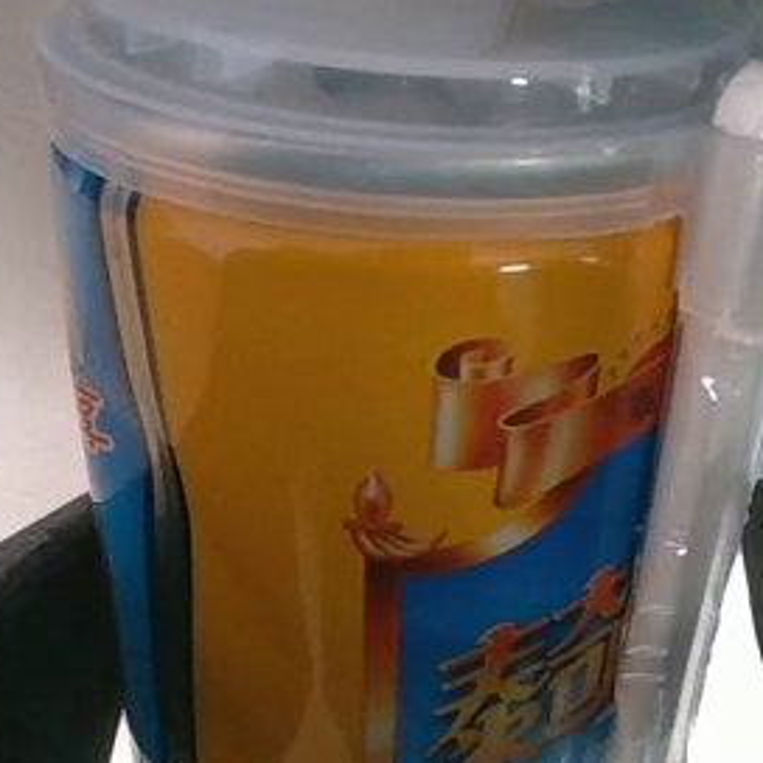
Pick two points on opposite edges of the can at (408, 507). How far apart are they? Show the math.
Actual size ≈ 5.1 cm
Opposite edges: (92, 459), (641, 543)
Size in the image = √((641 - 92)² + (543 - 459)²) = 555 px
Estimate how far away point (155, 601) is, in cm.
10.2
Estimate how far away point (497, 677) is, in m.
0.100
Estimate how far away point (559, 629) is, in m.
0.101
